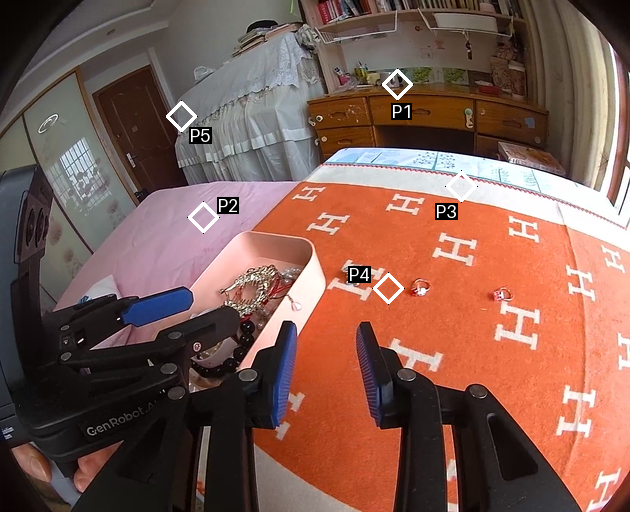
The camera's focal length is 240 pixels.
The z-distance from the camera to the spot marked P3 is 0.326 metres.
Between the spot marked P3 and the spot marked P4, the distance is 0.235 metres.
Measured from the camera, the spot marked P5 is 1.635 metres away.
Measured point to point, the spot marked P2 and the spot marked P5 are 1.782 metres apart.
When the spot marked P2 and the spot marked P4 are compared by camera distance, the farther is the spot marked P2.
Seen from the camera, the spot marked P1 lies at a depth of 0.918 metres.
